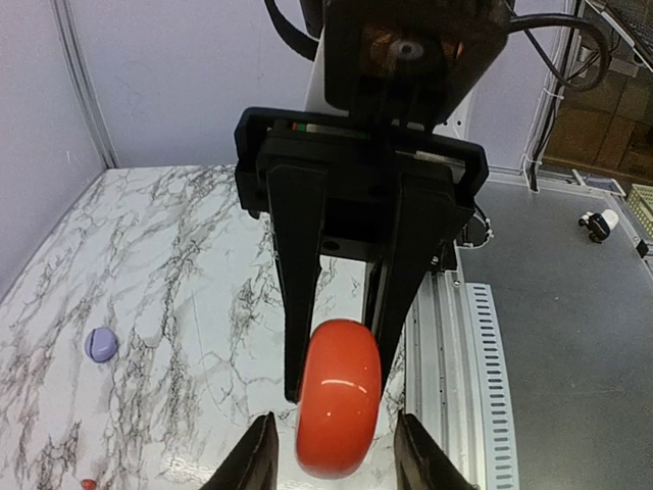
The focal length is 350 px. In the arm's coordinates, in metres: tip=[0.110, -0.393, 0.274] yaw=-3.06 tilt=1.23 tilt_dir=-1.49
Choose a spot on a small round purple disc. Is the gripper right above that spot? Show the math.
Small round purple disc: at (100, 346)
Going straight down, the gripper lands at: (336, 431)
Error right in the image ~ -0.307 m
Error up in the image ~ 0.150 m
Image right, in the arm's axes = (cos(yaw), sin(yaw)) = (cos(-3.06), sin(-3.06)) = (-0.997, -0.082)
Image up, in the arm's axes = (-sin(yaw), cos(yaw)) = (0.082, -0.997)
Move = error right * image right + error up * image up = -0.307 * (-0.997, -0.082) + 0.150 * (0.082, -0.997) = (0.318, -0.124) m
Target = tip + move = (0.110, -0.393) + (0.318, -0.124) = (0.428, -0.517) m
Length of the move = sqrt(0.318**2 + (-0.124)**2) = 0.341 m
Lined up (within 0.02 m)? 0.341 >= 0.02, so no
